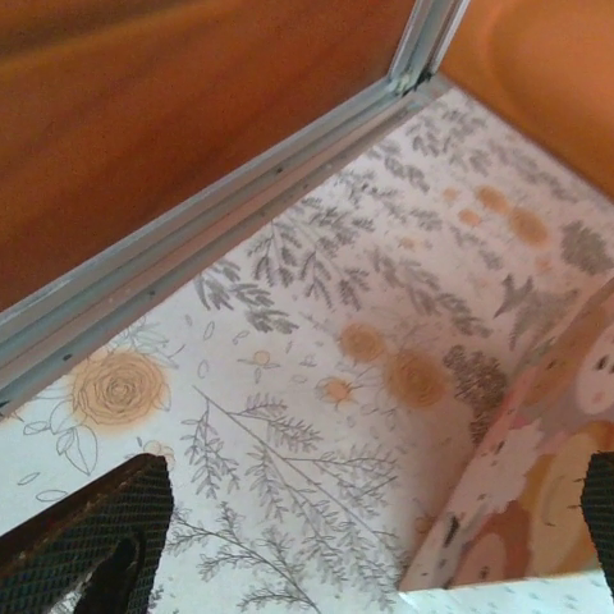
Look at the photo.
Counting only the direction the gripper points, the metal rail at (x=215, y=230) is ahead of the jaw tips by 26.3 cm.
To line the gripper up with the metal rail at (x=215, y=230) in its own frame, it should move 11.2 cm to the left and 3.6 cm down.
